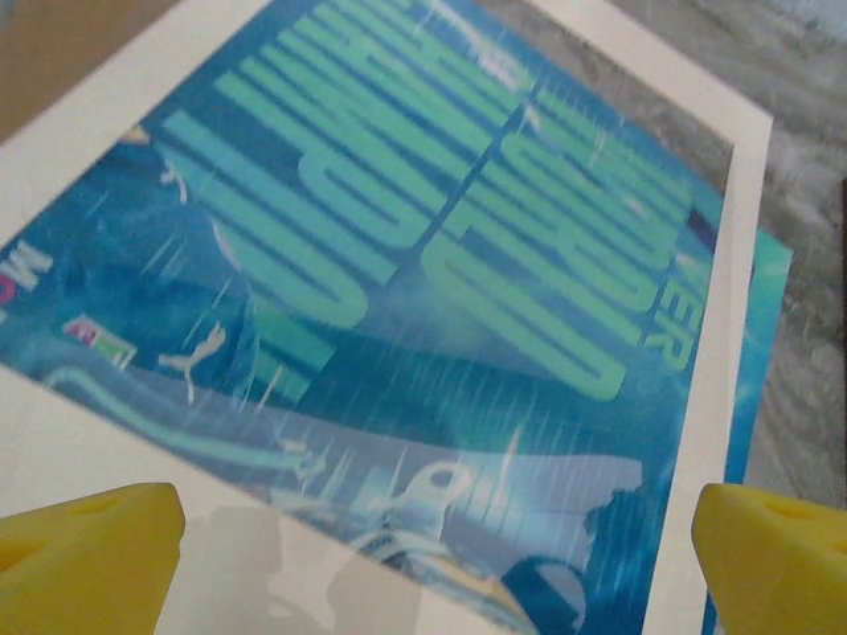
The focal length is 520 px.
Could you tell me the side and height adjustment to line the gripper up with the plain brown cardboard backing board @ <54, 40>?
14.6 cm to the left / 8.3 cm up.
